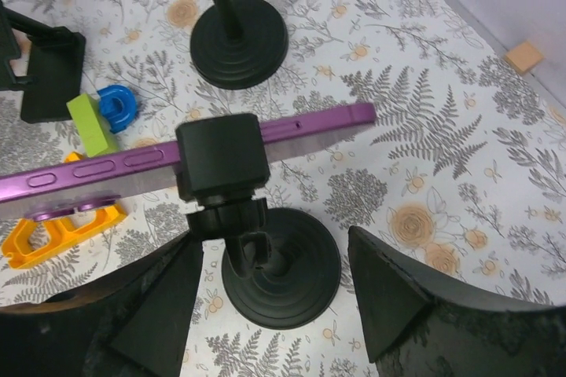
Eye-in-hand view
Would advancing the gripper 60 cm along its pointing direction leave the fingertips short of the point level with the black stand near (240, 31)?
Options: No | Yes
No

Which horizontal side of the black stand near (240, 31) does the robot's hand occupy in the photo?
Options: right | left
right

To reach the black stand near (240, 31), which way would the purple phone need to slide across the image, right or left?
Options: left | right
right

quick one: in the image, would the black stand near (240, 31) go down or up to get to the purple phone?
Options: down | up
down

